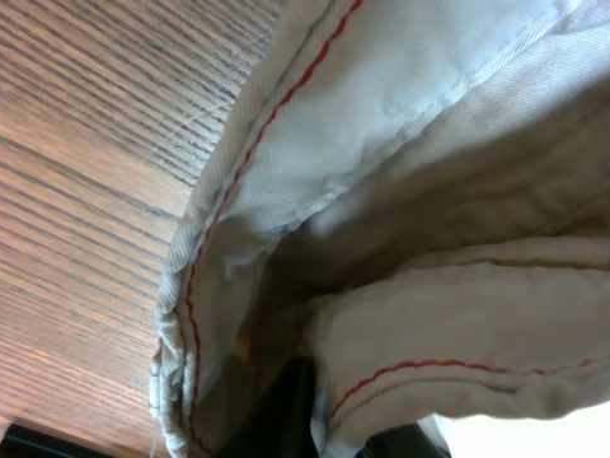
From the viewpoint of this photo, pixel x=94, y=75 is 103 millimeters away.
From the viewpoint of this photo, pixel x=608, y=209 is 101 millimeters away.
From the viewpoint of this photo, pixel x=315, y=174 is 95 millimeters away.
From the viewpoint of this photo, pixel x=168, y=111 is 105 millimeters away.
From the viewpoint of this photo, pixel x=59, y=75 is 104 millimeters away.
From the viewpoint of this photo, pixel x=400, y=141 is 95 millimeters away.
